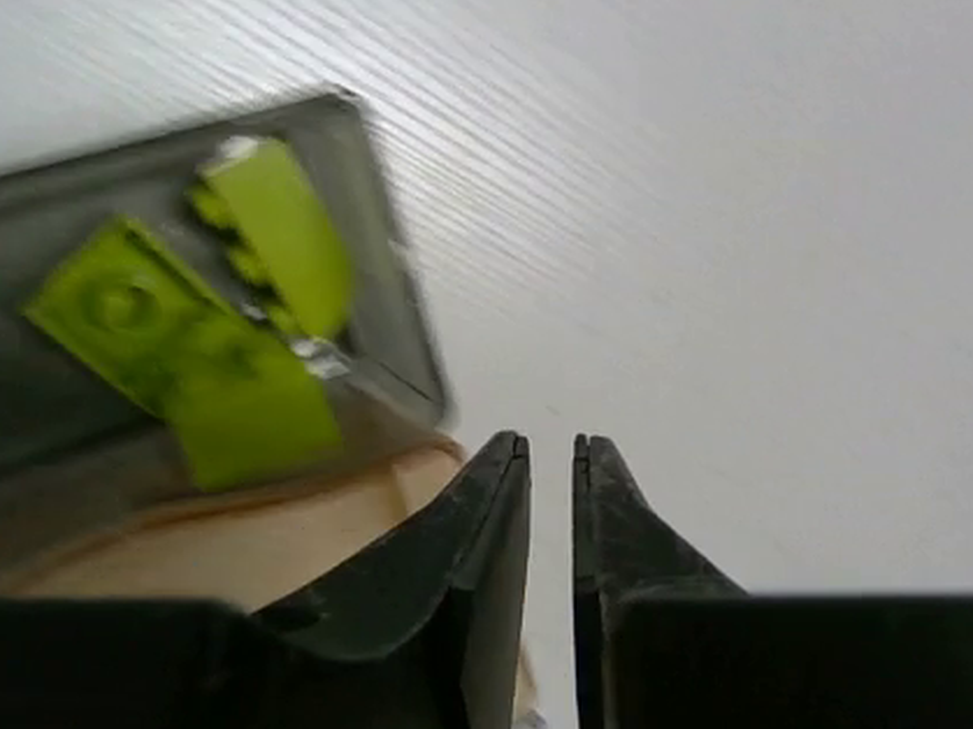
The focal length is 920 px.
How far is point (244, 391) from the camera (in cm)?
21.8
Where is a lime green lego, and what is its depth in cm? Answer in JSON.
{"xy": [258, 193], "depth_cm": 21.3}
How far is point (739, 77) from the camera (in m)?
0.309
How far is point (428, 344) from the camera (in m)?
0.205
